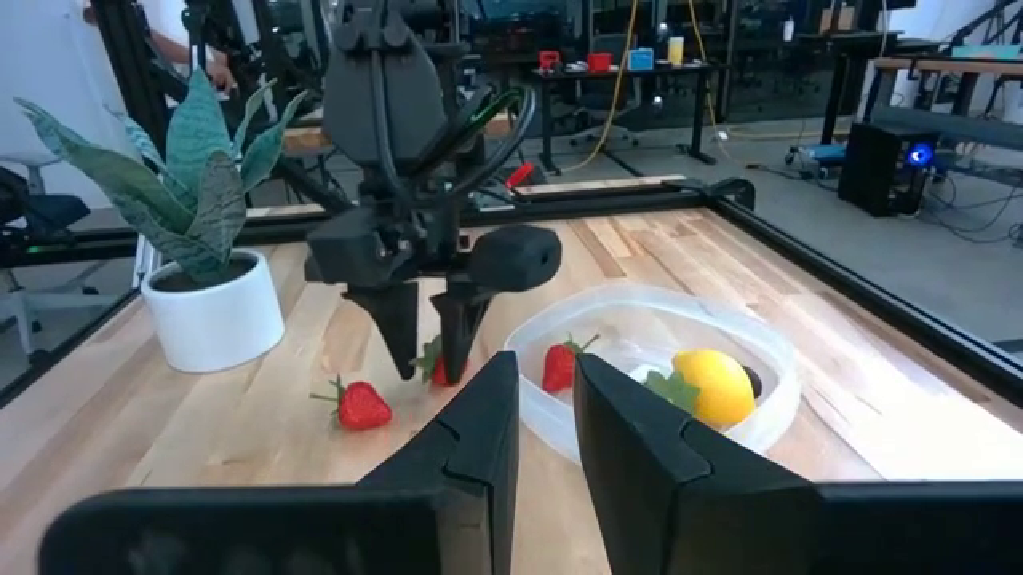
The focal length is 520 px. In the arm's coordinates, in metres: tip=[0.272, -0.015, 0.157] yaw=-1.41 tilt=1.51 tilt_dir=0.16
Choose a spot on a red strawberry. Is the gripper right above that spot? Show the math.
Red strawberry: at (432, 361)
Going straight down, the gripper lands: below the image
Error right in the image ≈ -0.076 m
Error up in the image ≈ 0.238 m
Image right, in the arm's axes = (cos(yaw), sin(yaw)) = (cos(-1.41), sin(-1.41)) = (0.160, -0.987)
Image up, in the arm's axes = (-sin(yaw), cos(yaw)) = (0.987, 0.160)
Move = error right · image right + error up · image up = -0.076 · (0.160, -0.987) + 0.238 · (0.987, 0.160) = (0.223, 0.113) m
Target = tip + move = (0.272, -0.015) + (0.223, 0.113) = (0.495, 0.098) m
Length of the move = √(0.223² + 0.113²) = 0.250 m
Lined up (within 0.02 m)? 0.250 ≥ 0.02, so no
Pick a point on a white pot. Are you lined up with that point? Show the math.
White pot: at (218, 321)
Going straight down, the gripper lands: below the image
Error right in the image ≈ -0.254 m
Error up in the image ≈ 0.278 m
Image right, in the arm's axes = (cos(yaw), sin(yaw)) = (cos(-1.41), sin(-1.41)) = (0.160, -0.987)
Image up, in the arm's axes = (-sin(yaw), cos(yaw)) = (0.987, 0.160)
Move = error right · image right + error up · image up = -0.254 · (0.160, -0.987) + 0.278 · (0.987, 0.160) = (0.234, 0.295) m
Target = tip + move = (0.272, -0.015) + (0.234, 0.295) = (0.506, 0.280) m
Length of the move = √(0.234² + 0.295²) = 0.377 m
Lined up (within 0.02 m)? 0.377 ≥ 0.02, so no
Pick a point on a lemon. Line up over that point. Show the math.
Lemon: at (712, 372)
Going straight down, the gripper lands: below the image
Error right in the image ≈ 0.108 m
Error up in the image ≈ 0.180 m
Image right, in the arm's axes = (cos(yaw), sin(yaw)) = (cos(-1.41), sin(-1.41)) = (0.160, -0.987)
Image up, in the arm's axes = (-sin(yaw), cos(yaw)) = (0.987, 0.160)
Move = error right · image right + error up · image up = 0.108 · (0.160, -0.987) + 0.180 · (0.987, 0.160) = (0.195, -0.078) m
Target = tip + move = (0.272, -0.015) + (0.195, -0.078) = (0.467, -0.093) m
Length of the move = √(0.195² + (-0.078)²) = 0.210 m
Lined up before the move (within 0.02 m)? 0.210 ≥ 0.02, so no
